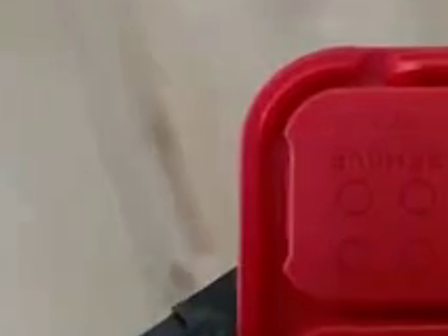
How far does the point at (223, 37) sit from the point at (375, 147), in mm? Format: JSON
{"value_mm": 310}

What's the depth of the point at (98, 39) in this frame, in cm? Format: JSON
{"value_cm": 37.9}

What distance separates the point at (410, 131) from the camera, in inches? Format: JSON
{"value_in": 2.6}

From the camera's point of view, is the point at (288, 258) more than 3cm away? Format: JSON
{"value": true}

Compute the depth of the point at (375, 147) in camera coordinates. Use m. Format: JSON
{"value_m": 0.067}

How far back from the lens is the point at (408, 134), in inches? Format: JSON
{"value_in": 2.6}

